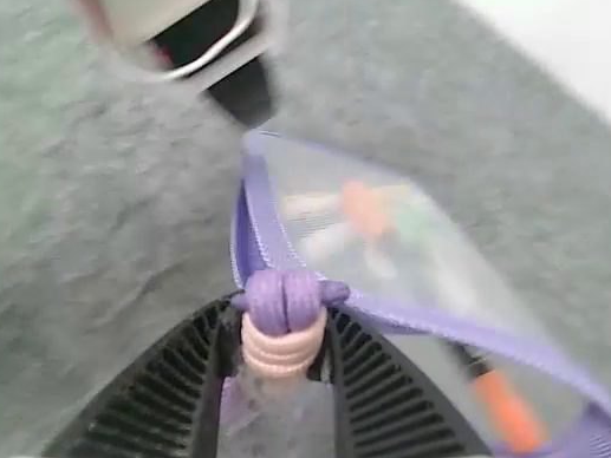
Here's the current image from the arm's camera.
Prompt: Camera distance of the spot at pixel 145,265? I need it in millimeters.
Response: About 281 millimeters

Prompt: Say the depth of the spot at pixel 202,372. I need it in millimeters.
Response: About 103 millimeters

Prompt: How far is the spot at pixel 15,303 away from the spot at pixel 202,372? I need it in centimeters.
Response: About 19.5 centimeters

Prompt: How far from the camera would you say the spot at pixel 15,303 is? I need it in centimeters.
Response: About 25.8 centimeters

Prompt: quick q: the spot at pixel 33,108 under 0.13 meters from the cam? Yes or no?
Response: No

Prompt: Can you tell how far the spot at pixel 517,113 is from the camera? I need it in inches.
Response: About 16.1 inches

